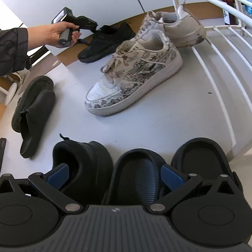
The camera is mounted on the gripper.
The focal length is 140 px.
[request] what depth is the plain white sneaker at (178, 25) at
[reply] 27.6cm
[request] what depth is the patterned white sneaker at (133, 77) at
[reply] 32.5cm
[request] what depth is the surface at (27, 96) at
[reply] 51.5cm
[request] what depth is the surface at (23, 156) at
[reply] 41.4cm
[request] what depth is the surface at (69, 65) at
[reply] 69.0cm
